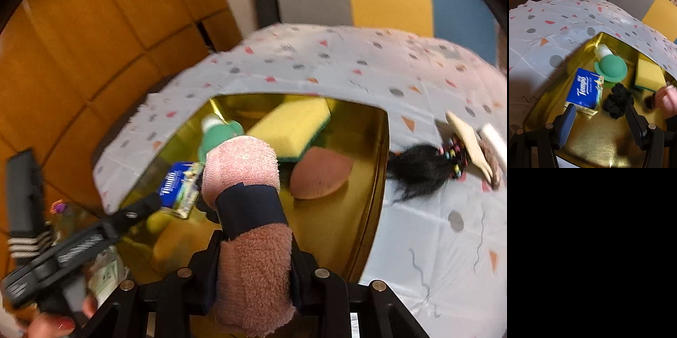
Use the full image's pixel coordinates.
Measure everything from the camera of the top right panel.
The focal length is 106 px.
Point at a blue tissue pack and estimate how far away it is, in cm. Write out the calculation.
Position in the image: (585, 91)
Edge pixels: (572, 84), (601, 94)
Apparent size = sqrt((601 - 572)^2 + (94 - 84)^2) = 31 px
Physical size ≈ 5.1 cm
Depth = focal length * physical size / apparent size = 106 * 5.1 / 31 = 17.4 cm
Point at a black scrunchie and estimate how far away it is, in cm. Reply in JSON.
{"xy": [618, 101], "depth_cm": 17.7}
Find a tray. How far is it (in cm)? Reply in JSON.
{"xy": [596, 146], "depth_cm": 14.6}
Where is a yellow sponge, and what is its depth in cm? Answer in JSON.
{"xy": [649, 74], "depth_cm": 22.5}
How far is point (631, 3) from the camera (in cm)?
77.9
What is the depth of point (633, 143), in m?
0.17
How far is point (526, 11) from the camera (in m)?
0.29
